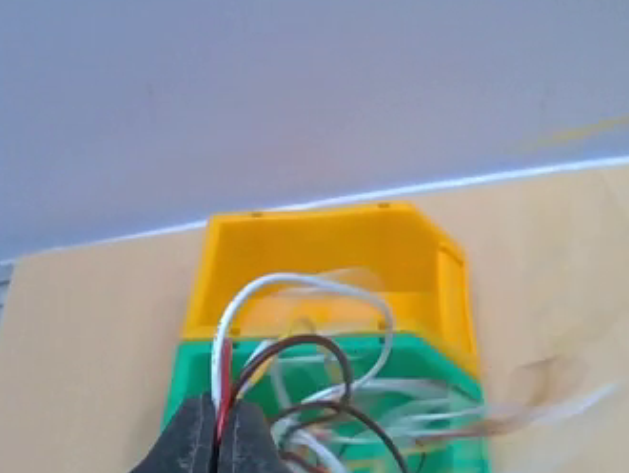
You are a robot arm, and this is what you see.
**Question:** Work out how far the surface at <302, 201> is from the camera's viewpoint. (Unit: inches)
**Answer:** 26.0 in

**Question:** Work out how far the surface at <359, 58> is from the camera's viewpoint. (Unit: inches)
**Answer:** 22.9 in

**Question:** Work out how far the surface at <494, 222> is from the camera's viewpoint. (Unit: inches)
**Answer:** 24.0 in

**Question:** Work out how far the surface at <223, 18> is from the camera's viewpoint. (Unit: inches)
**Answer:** 21.8 in

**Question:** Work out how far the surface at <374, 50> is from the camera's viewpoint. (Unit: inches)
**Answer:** 22.8 in

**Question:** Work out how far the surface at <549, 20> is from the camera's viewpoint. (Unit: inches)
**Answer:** 22.7 in

